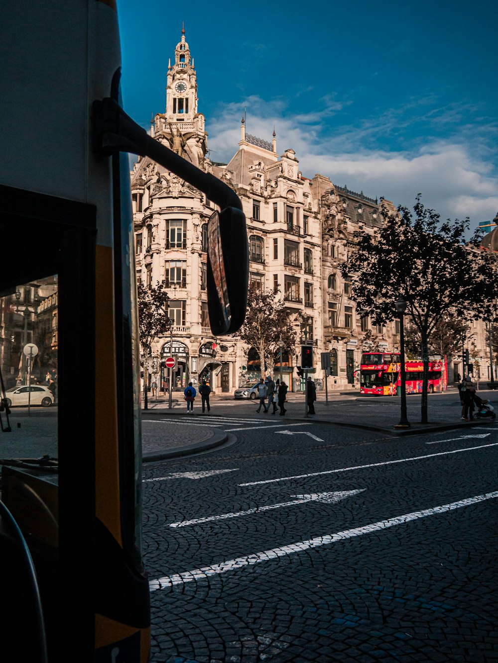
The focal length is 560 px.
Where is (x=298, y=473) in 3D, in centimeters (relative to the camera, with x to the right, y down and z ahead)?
(80, 229, 899)

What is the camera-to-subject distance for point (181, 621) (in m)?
3.36

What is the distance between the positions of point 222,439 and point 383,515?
806 centimetres

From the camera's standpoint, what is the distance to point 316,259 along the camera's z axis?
60281 mm

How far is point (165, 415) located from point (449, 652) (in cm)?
2324

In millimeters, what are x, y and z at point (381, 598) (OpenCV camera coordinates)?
(882, 1783, 3723)

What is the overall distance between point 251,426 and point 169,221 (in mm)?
32715

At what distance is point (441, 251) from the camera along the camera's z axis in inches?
730

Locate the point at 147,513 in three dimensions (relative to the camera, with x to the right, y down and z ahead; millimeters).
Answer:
(-1132, 2036, 6234)

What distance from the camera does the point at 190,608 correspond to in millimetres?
3564

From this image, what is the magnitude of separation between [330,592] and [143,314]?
29358mm

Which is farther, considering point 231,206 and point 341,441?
point 341,441

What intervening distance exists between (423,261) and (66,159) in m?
18.4

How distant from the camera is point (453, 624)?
332 cm

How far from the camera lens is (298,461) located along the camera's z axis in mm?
10461

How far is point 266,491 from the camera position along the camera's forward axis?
7.46 metres

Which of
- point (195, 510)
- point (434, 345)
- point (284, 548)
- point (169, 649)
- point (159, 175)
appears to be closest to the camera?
point (169, 649)

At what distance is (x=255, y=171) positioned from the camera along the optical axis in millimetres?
55969

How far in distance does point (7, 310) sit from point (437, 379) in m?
55.1

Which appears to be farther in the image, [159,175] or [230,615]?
[159,175]

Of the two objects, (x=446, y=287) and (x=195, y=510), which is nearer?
(x=195, y=510)

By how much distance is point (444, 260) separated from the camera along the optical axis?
61.1 ft

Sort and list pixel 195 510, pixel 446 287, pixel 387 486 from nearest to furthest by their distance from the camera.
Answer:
1. pixel 195 510
2. pixel 387 486
3. pixel 446 287
